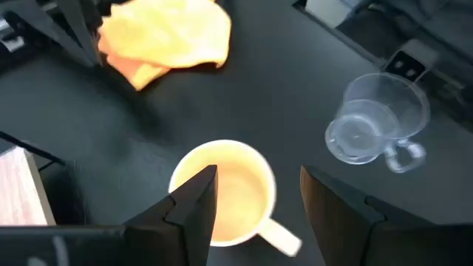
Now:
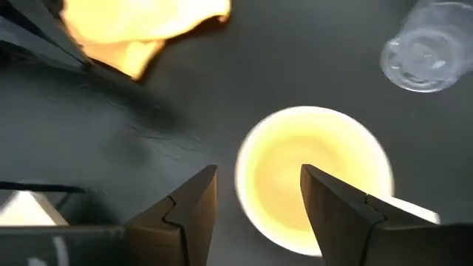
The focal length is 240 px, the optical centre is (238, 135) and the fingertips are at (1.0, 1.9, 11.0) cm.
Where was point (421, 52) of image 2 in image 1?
[352, 133]
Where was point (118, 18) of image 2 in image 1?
[139, 43]
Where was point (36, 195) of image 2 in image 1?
[27, 153]
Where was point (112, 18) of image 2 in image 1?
[135, 42]
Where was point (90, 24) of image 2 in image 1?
[117, 41]
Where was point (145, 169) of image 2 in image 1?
[120, 161]
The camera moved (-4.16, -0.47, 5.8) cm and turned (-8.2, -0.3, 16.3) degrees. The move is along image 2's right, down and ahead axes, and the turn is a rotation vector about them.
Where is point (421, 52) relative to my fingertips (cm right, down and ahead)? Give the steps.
In image 1: (352, 133)
Lens distortion: small
With the camera's turn undone = (352, 133) rotated by (8.2, 0.3, -16.3) degrees = (346, 66)
Parallax in x = 346 - 421 = -75 px
Pixels from centre = 346 - 238 = 108 px
Depth = (focal length * move right - pixels from centre * move ahead) / parallax = (240 * (-4.16) - 108 * 5.8) / (-75) = (-998.4 - 626.4) / (-75) = -1624.8 / (-75) = 21.7 cm
Right of the camera ~ 16.8 cm
Down from the camera ~ -7.6 cm
From the fingertips = (right, down, depth) - fingertips = (16.8, -7.6, 21.7) - (1.0, 1.9, 11.0) = (15.8, -9.5, 10.7) cm
Between the fingers? no
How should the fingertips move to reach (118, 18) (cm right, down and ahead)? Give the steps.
In image 1: (139, 43)
Lens distortion: small
With the camera's turn undone = (139, 43) rotated by (8.2, 0.3, -16.3) degrees = (107, 36)
Parallax in y = 36 - 18 = 18 px
Pixels from centre = 36 - 135 = -99 px
Depth = (focal length * move down - pixels from centre * move ahead) / parallax = (240 * (-0.47) - (-99) * 5.8) / 18 = (-112.8 - (-574.2)) / 18 = 461.4 / 18 = 25.6 cm
Right of the camera ~ -12.9 cm
Down from the camera ~ -12.6 cm
From the fingertips = (right, down, depth) - fingertips = (-12.9, -12.6, 25.6) - (1.0, 1.9, 11.0) = (-13.9, -14.5, 14.6) cm
Between the fingers? no
